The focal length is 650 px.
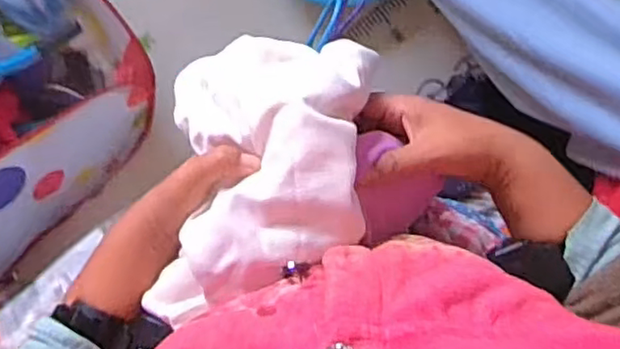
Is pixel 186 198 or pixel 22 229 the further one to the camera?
pixel 22 229

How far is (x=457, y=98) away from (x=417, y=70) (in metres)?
0.12

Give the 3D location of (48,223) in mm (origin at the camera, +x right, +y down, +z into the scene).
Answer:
(-563, 105, 1404)

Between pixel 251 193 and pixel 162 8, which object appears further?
pixel 162 8

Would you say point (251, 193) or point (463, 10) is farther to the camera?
point (463, 10)

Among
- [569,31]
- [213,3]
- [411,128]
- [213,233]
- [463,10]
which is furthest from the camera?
[213,3]

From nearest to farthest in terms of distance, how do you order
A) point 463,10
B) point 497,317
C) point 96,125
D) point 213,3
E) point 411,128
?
1. point 497,317
2. point 411,128
3. point 463,10
4. point 96,125
5. point 213,3

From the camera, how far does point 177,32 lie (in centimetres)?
152.9

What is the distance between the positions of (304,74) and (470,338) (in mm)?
218

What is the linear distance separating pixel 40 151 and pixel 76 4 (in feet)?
0.99

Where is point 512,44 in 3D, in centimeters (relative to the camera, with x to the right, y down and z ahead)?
(33.7, -21.7, 107.6)

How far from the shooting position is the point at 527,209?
19.77 inches

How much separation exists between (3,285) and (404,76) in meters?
1.05

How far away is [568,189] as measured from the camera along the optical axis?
0.50 m

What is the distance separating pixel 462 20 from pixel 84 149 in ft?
2.60

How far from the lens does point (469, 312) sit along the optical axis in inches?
14.75

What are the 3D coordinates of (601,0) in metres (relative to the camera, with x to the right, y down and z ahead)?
(0.413, -0.247, 0.914)

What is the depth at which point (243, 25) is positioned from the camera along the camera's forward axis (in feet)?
4.93

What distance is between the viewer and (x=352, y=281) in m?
0.39

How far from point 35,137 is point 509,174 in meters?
1.03

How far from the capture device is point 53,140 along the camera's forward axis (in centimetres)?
129.5

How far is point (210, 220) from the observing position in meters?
0.46

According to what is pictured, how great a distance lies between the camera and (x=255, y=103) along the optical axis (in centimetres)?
46.2
